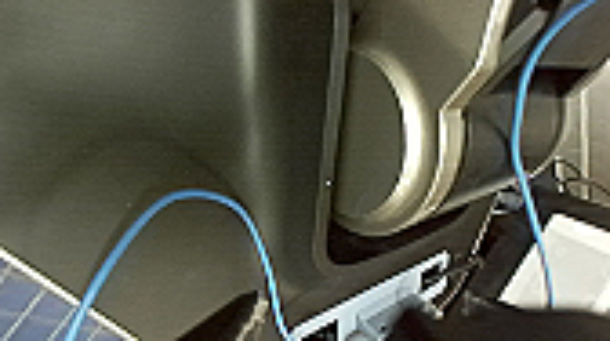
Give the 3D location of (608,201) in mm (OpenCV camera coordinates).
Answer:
(1393, 98, 1463)

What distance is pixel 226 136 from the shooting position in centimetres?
19.2

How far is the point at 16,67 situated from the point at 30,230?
0.233 ft

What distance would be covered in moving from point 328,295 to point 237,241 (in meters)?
0.107

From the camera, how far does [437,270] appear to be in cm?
36.7

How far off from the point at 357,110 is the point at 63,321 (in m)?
0.547

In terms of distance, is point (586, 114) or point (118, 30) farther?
point (586, 114)

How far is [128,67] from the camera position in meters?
0.156

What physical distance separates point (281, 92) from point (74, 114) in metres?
0.104

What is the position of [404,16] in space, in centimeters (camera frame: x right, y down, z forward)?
(5.0, -7.9, 15.7)

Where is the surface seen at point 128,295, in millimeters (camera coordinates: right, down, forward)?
(-94, 64, 178)

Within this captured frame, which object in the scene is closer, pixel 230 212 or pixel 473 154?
pixel 473 154

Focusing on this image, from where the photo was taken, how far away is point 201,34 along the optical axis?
0.562 ft

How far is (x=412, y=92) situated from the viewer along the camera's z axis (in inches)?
6.12

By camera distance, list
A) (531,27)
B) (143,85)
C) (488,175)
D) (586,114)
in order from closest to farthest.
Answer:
1. (531,27)
2. (143,85)
3. (488,175)
4. (586,114)

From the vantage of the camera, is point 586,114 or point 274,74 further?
point 586,114

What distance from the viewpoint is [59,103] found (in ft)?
0.473

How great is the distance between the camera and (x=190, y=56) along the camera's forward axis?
0.171 metres

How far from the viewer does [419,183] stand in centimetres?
16.2

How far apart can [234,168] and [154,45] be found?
7.8 centimetres

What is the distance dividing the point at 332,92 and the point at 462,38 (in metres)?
0.066

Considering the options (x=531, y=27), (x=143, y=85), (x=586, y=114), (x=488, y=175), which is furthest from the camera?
(x=586, y=114)

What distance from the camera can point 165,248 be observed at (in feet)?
0.603
